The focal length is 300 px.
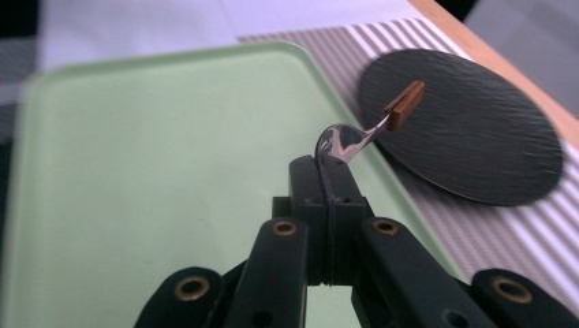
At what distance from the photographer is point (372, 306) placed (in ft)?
0.225

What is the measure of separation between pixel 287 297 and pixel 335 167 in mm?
64

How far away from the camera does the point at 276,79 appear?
31.8cm

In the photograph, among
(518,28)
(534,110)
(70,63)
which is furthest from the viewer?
(518,28)

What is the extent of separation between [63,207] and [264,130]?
163 mm

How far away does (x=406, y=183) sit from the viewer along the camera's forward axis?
0.261m

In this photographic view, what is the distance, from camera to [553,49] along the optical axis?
71.6cm

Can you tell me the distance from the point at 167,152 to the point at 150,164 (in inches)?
0.65

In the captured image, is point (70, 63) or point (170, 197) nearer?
point (170, 197)

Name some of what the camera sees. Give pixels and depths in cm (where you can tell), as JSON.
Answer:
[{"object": "plate", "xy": [471, 122], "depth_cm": 31.3}, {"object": "spoon", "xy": [348, 140]}]

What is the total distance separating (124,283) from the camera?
185mm

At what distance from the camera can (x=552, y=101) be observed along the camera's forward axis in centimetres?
37.5

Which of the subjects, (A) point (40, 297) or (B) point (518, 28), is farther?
(B) point (518, 28)

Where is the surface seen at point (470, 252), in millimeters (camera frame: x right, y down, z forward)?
(142, 69, 231)

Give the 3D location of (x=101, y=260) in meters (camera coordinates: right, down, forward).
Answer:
(-0.121, 0.063, 0.191)

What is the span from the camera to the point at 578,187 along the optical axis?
289 millimetres

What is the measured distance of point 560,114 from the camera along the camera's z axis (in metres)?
0.362

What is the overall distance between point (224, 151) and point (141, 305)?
0.420ft
